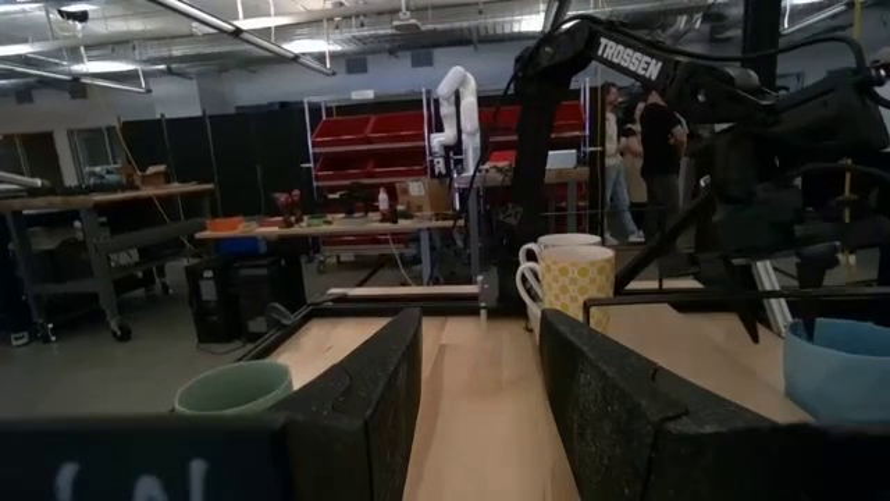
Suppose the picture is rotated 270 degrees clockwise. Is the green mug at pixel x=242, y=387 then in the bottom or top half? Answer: bottom
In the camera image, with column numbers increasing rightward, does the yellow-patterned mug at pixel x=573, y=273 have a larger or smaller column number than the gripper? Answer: larger
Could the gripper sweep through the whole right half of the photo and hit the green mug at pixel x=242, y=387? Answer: no
